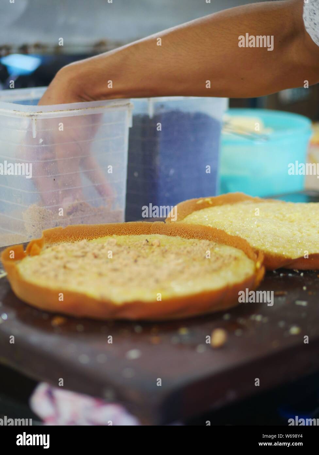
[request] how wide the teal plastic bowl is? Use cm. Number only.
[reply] 18.6
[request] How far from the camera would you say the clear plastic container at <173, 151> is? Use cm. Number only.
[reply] 110.8
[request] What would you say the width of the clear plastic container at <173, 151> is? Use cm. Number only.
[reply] 13.6
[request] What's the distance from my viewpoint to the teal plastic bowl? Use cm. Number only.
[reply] 126.5
